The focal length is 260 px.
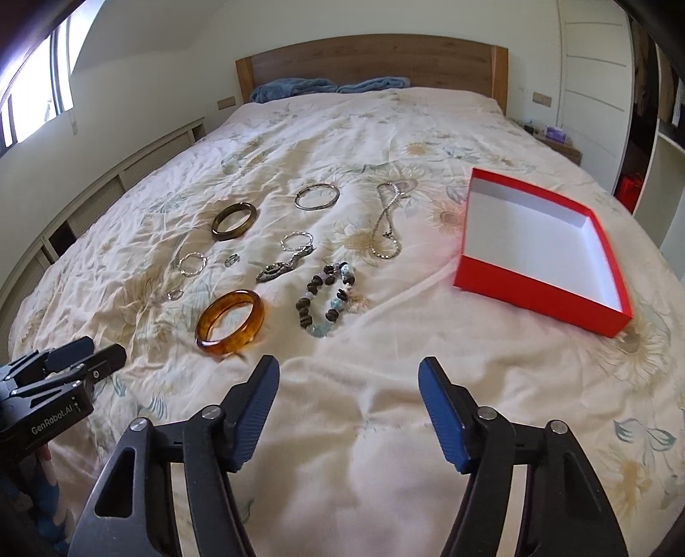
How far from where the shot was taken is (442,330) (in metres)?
0.203

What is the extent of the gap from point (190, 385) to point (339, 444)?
0.133 metres

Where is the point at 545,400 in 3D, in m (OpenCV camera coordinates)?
(0.146, 0.080, 0.144)

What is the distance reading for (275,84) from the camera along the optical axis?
3.704ft

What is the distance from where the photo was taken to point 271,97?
1.139 metres

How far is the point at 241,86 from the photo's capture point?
1.371 m

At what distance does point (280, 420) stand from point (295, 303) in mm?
112

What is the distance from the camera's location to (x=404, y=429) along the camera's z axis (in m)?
0.154

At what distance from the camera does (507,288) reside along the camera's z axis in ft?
0.654

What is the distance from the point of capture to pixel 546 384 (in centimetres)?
15.3

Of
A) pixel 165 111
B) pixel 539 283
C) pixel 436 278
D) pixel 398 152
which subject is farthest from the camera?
pixel 165 111

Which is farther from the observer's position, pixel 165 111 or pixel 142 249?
pixel 165 111

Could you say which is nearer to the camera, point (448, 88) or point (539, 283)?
point (539, 283)

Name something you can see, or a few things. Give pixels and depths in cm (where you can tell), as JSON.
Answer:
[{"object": "amber bangle", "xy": [229, 322]}, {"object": "dark brown bangle", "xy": [234, 220]}, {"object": "red box", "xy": [541, 250], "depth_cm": 25.8}, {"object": "metal brooch", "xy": [280, 268], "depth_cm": 28.1}, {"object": "silver bangle", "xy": [316, 196]}, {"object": "beaded bracelet", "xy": [327, 300]}]

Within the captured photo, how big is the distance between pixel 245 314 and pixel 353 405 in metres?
0.130

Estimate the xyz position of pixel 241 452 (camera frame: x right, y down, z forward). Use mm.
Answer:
(-32, 47, 63)

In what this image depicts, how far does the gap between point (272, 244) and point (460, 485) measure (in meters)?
0.309

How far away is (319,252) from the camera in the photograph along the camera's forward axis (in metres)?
0.289
